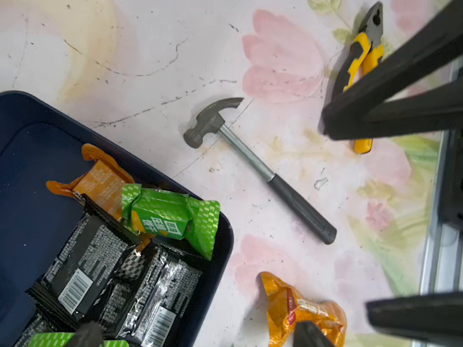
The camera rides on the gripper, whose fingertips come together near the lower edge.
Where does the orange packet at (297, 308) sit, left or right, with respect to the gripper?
Right

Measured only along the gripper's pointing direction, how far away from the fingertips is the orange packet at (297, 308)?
About 9.8 cm

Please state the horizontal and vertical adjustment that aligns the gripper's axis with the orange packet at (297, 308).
8.1 cm right, 10.3 cm down

